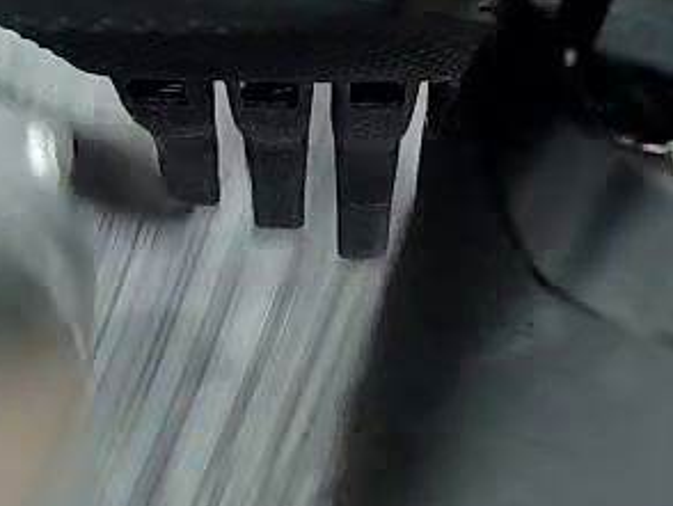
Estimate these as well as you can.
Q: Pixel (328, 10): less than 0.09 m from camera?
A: yes
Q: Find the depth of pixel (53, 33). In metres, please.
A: It's about 0.073 m away.
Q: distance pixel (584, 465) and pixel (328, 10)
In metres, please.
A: Straight line: 0.051 m.
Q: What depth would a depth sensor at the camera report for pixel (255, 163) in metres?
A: Approximately 0.157 m.
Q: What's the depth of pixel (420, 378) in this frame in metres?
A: Pixel (420, 378) sits about 0.076 m away.
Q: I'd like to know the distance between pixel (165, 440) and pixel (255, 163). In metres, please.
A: approx 0.506 m
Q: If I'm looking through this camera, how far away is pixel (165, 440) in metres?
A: It's about 0.612 m away.
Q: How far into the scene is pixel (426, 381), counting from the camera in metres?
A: 0.075 m.
